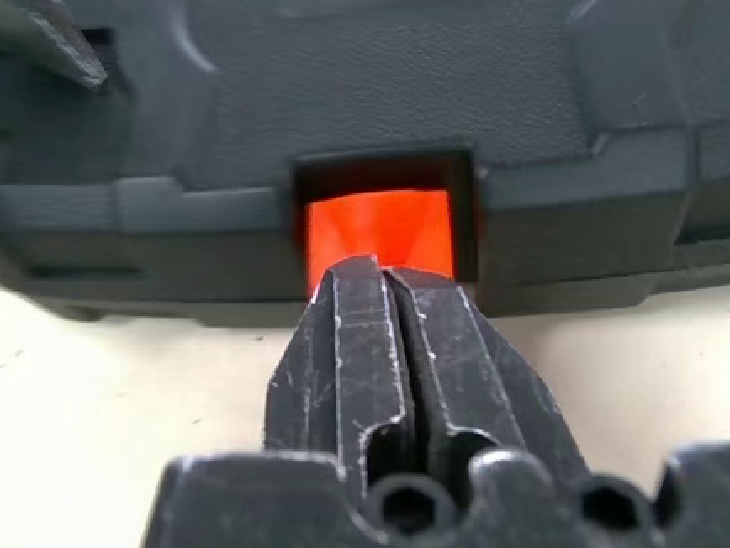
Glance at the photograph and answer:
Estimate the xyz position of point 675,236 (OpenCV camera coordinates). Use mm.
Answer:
(58, -7, 126)

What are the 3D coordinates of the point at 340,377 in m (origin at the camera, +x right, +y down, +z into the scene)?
(-0.003, 0.011, 0.069)

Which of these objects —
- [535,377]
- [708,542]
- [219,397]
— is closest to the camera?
[708,542]

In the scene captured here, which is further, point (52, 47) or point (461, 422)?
point (52, 47)

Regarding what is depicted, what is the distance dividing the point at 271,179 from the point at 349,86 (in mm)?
27

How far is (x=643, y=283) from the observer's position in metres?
0.14

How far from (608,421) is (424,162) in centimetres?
6.3

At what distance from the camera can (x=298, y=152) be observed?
0.13m

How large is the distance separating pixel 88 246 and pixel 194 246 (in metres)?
0.03

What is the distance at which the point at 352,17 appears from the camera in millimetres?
148

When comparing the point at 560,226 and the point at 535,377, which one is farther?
the point at 560,226

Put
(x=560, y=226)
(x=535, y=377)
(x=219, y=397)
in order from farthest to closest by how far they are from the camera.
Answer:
1. (x=219, y=397)
2. (x=560, y=226)
3. (x=535, y=377)

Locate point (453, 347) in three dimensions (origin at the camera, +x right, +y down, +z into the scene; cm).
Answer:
(0.9, 0.8, 7.2)

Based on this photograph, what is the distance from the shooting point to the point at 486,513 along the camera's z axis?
0.171ft

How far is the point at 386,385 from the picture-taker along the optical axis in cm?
6.7

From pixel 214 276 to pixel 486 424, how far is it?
94 millimetres

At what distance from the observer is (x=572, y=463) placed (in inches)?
2.48

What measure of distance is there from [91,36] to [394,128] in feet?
0.30

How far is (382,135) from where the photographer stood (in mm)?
131

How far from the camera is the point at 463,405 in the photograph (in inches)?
2.56

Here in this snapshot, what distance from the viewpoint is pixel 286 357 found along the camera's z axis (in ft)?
0.25

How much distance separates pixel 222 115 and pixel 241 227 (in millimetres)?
28
